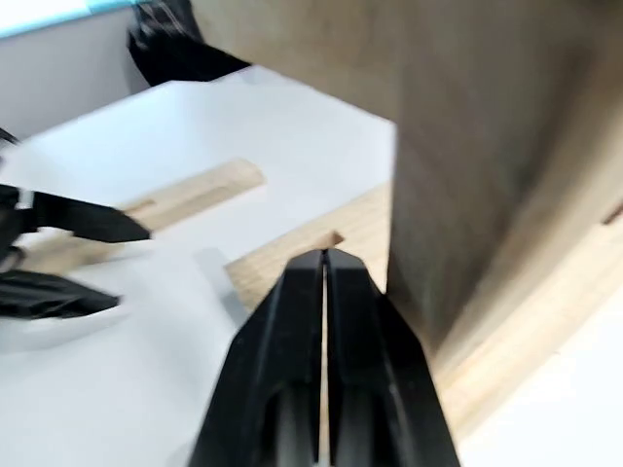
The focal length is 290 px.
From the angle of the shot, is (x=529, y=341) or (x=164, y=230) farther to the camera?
(x=164, y=230)

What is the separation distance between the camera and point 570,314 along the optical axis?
14.0 cm

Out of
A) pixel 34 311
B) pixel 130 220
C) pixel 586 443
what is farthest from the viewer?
pixel 130 220

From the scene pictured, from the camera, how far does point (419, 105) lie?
47 millimetres

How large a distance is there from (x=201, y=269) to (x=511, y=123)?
8.10 inches

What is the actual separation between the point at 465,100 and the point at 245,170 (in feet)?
0.854

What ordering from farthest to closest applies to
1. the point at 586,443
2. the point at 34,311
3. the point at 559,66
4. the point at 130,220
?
the point at 130,220 > the point at 34,311 > the point at 586,443 > the point at 559,66

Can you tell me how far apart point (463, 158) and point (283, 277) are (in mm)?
50

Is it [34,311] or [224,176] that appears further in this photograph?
[224,176]

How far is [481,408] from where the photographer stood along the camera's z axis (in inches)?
4.82

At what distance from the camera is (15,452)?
136mm

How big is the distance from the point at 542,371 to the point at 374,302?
0.111m

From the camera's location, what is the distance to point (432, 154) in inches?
1.96

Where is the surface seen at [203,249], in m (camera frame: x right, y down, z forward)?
(-0.086, 0.001, 0.228)

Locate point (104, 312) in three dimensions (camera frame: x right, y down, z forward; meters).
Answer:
(-0.139, 0.042, 0.196)

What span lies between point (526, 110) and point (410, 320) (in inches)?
1.98

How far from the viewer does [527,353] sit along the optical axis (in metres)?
0.133

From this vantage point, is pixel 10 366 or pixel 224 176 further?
pixel 224 176

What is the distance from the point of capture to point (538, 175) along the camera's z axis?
4.0cm

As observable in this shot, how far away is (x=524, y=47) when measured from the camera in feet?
0.113

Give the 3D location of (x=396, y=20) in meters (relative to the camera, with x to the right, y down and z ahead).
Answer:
(0.012, -0.033, 0.042)

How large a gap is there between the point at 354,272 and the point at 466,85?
0.166ft

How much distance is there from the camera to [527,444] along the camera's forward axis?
0.371 ft
